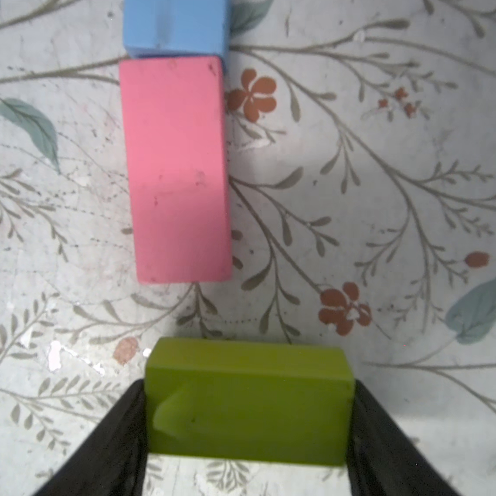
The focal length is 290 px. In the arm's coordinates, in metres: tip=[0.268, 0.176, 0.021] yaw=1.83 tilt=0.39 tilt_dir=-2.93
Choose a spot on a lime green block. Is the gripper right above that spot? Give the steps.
Lime green block: pixel (246, 402)
Going straight down, the gripper lands at: (251, 396)
Gap right in the image ≈ -0.002 m
Gap up in the image ≈ 0.006 m, ignoring height (the point only appears below the landing spot because of the viewpoint)
Image right, in the arm's axes = (cos(yaw), sin(yaw)) = (cos(1.83), sin(1.83)) = (-0.256, 0.967)
Image up, in the arm's axes = (-sin(yaw), cos(yaw)) = (-0.967, -0.256)
Move = gap right × image right + gap up × image up = -0.002 × (-0.256, 0.967) + 0.006 × (-0.967, -0.256) = (-0.005, -0.003) m
New position = tip + move = (0.268, 0.176) + (-0.005, -0.003) = (0.263, 0.173) m
Distance to move = √((-0.005)² + (-0.003)²) = 0.006 m
Lined up (within 0.02 m)? 0.006 < 0.02, so yes
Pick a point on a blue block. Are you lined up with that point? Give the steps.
Blue block: pixel (174, 14)
Going straight down, the gripper lands at: (251, 396)
Gap right in the image ≈ -0.022 m
Gap up in the image ≈ 0.107 m
Image right, in the arm's axes = (cos(yaw), sin(yaw)) = (cos(1.83), sin(1.83)) = (-0.256, 0.967)
Image up, in the arm's axes = (-sin(yaw), cos(yaw)) = (-0.967, -0.256)
Move = gap right × image right + gap up × image up = -0.022 × (-0.256, 0.967) + 0.107 × (-0.967, -0.256) = (-0.098, -0.049) m
New position = tip + move = (0.268, 0.176) + (-0.098, -0.049) = (0.170, 0.127) m
Distance to move = √((-0.098)² + (-0.049)²) = 0.110 m
Lined up (within 0.02 m)? 0.110 ≥ 0.02, so no
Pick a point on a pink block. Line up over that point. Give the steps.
Pink block: pixel (178, 167)
Going straight down, the gripper lands at: (251, 396)
Gap right in the image ≈ -0.022 m
Gap up in the image ≈ 0.068 m
Image right, in the arm's axes = (cos(yaw), sin(yaw)) = (cos(1.83), sin(1.83)) = (-0.256, 0.967)
Image up, in the arm's axes = (-sin(yaw), cos(yaw)) = (-0.967, -0.256)
Move = gap right × image right + gap up × image up = -0.022 × (-0.256, 0.967) + 0.068 × (-0.967, -0.256) = (-0.060, -0.039) m
New position = tip + move = (0.268, 0.176) + (-0.060, -0.039) = (0.208, 0.137) m
Distance to move = √((-0.060)² + (-0.039)²) = 0.072 m
Lined up before the move (within 0.02 m)? 0.072 ≥ 0.02, so no
